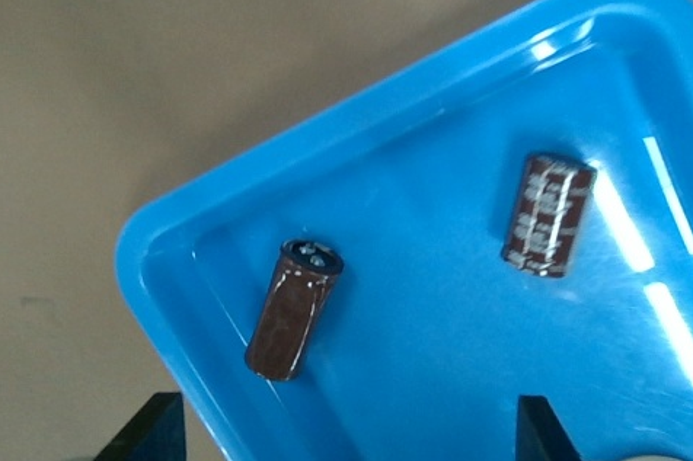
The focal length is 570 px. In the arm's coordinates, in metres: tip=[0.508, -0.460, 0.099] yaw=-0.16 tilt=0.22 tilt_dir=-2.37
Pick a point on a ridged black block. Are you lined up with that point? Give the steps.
Ridged black block: at (548, 214)
Going straight down, the gripper lands at: (394, 284)
Gap right in the picture ≈ 0.064 m
Gap up in the picture ≈ 0.044 m
Picture right, in the arm's axes = (cos(yaw), sin(yaw)) = (cos(-0.16), sin(-0.16)) = (0.987, -0.159)
Picture up, in the arm's axes = (-sin(yaw), cos(yaw)) = (0.159, 0.987)
Move = gap right · picture right + gap up · picture up = 0.064 · (0.987, -0.159) + 0.044 · (0.159, 0.987) = (0.070, 0.033) m
Target = tip + move = (0.508, -0.460) + (0.070, 0.033) = (0.578, -0.427) m
Length of the move = √(0.070² + 0.033²) = 0.077 m
Lined up (within 0.02 m)? 0.077 ≥ 0.02, so no
